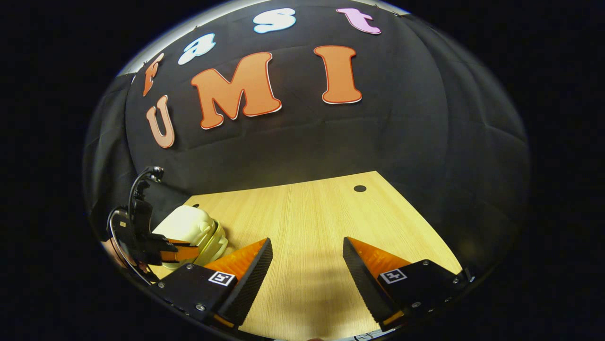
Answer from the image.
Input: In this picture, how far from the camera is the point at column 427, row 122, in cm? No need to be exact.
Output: Its depth is about 49 cm.
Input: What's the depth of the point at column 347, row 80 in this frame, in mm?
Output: It's 433 mm away.
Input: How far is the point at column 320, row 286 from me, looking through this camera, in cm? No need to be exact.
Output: About 26 cm.
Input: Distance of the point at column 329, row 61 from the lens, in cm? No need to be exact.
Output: 39 cm from the camera.
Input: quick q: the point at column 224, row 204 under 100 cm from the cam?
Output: yes
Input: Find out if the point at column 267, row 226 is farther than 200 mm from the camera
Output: yes
